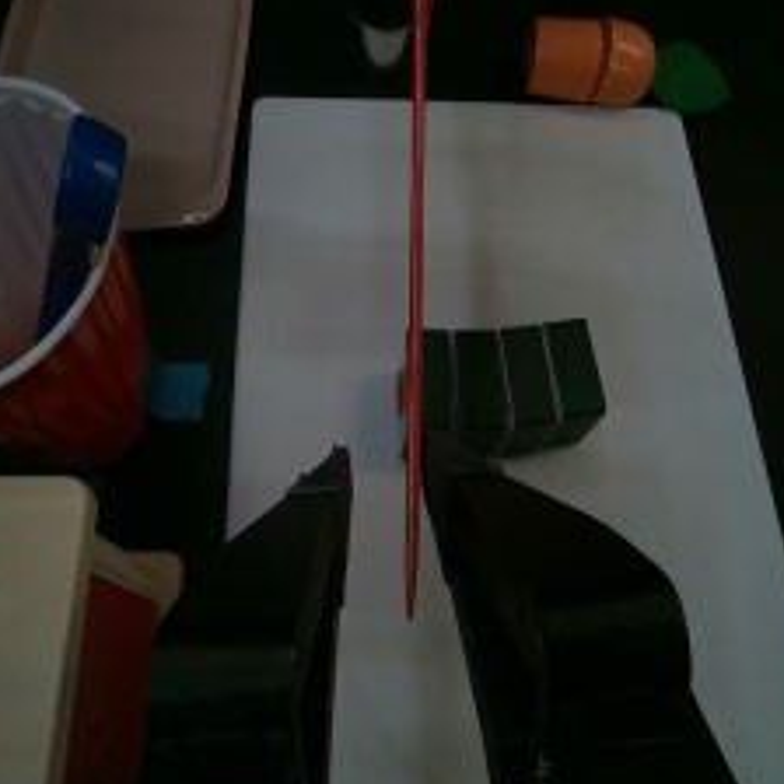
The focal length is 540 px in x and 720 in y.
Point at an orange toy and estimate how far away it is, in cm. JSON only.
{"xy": [582, 57], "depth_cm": 33.5}
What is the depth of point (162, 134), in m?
0.33
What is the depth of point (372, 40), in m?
0.34
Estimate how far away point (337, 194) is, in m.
0.32
